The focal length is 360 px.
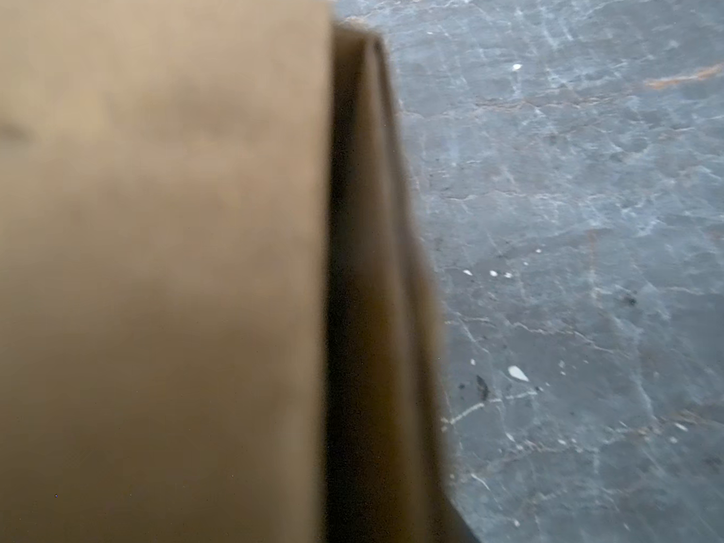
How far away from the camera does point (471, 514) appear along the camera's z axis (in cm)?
16.7

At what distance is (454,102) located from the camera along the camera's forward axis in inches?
8.94

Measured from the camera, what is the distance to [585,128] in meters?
0.23

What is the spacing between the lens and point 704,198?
0.23m

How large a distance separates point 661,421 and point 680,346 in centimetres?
3.8

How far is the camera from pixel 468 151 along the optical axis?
0.22 meters

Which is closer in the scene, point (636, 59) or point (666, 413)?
point (666, 413)

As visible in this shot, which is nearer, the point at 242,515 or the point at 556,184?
the point at 242,515

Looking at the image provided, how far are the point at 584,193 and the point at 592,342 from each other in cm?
7.9

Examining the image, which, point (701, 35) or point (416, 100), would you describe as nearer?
point (416, 100)

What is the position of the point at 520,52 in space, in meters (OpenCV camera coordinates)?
(0.100, -0.133, 0.244)

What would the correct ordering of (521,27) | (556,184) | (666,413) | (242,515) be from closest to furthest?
(242,515) → (666,413) → (556,184) → (521,27)

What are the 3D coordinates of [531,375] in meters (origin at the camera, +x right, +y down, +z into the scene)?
(0.079, 0.047, 0.187)

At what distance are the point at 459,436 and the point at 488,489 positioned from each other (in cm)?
2.2

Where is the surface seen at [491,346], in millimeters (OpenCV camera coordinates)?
(61, 34, 189)

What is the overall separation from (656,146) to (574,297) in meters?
0.11

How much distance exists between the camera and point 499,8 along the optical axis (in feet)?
0.83

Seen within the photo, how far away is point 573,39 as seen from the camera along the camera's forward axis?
253 millimetres

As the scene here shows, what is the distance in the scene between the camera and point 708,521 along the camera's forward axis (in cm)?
18.1

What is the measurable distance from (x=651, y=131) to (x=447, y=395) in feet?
0.65

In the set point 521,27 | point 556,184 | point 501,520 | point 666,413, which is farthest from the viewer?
point 521,27

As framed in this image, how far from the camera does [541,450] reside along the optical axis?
179 millimetres

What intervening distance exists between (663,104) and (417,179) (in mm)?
165
